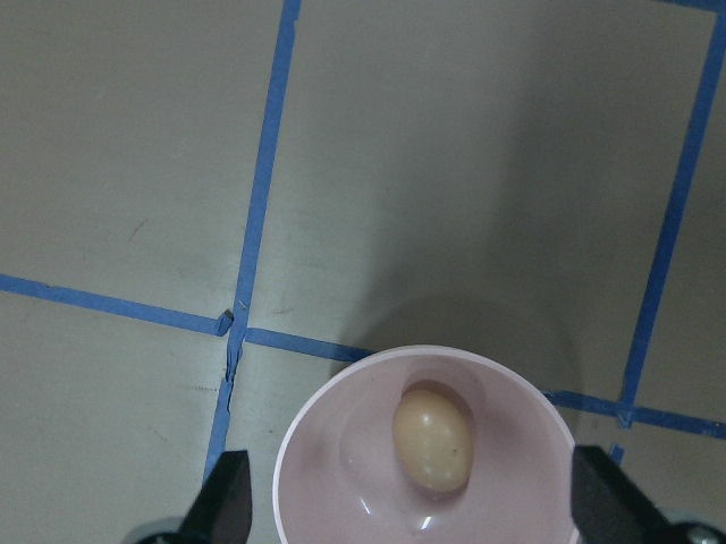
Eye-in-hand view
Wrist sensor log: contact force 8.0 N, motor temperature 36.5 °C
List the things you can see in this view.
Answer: Pink bowl, egg-shaped object, blue tape, dark gripper fingers
Which has the larger distance to the camera, point (x=370, y=365) or point (x=390, y=50)?
Answer: point (x=390, y=50)
What's the camera's distance to the egg at (x=431, y=440)?
Answer: 283 millimeters
How far does point (x=171, y=379) lie from the point of view of this shot?
Answer: 326 millimeters
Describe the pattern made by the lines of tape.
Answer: Strips of blue tape cross each other to form a grid.
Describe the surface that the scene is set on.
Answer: It is a flat, plain greyish-beige surface.
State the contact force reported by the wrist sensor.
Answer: 8.0 N
